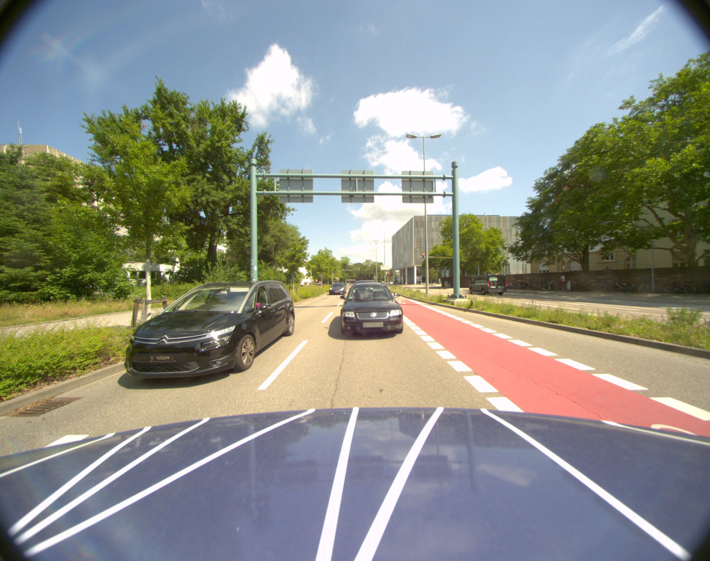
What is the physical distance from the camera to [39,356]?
3.96 meters

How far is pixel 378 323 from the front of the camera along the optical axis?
20.1 ft

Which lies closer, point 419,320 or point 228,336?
point 228,336

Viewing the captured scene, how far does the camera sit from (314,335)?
309 inches

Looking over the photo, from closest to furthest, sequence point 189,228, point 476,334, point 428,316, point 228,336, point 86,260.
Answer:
point 228,336, point 476,334, point 428,316, point 86,260, point 189,228

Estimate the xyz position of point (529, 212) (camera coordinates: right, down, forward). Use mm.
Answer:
(21305, -8639, 30638)

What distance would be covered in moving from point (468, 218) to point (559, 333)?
51.3 metres

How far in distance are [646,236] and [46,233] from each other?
4370cm

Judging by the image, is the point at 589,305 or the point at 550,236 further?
the point at 550,236

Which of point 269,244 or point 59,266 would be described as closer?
point 59,266

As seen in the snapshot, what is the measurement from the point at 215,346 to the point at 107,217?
15.6 feet

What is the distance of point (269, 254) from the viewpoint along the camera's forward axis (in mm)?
34490

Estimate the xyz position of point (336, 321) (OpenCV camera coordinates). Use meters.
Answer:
(-0.82, 1.58, 10.27)

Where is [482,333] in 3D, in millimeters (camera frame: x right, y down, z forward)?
(3671, 1452, 7254)

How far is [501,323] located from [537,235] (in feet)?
80.9

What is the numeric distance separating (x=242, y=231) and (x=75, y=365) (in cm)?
1981

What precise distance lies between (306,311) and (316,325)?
4.64 metres

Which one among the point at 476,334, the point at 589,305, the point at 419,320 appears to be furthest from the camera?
the point at 589,305

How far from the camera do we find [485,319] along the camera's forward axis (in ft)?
31.2

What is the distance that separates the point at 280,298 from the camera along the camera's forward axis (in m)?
6.95

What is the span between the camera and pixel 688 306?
14735mm

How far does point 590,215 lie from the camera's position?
83.2 ft

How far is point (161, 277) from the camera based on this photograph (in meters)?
28.0
